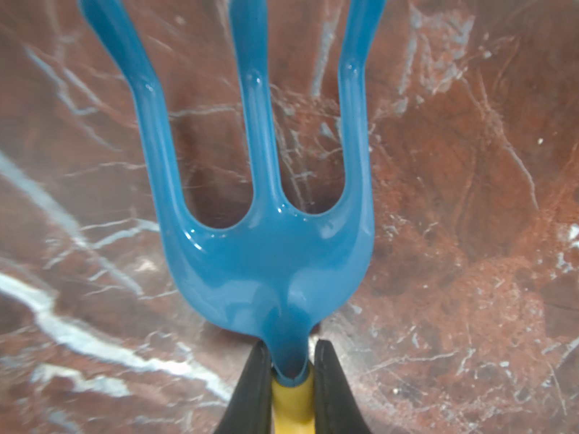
* **depth reading for the surface at (468, 21):** 3.3 inches
* **deeper of the surface at (430, 52) and the surface at (430, 377):** the surface at (430, 377)
* **the surface at (174, 37) camera depth:** 3.1 inches
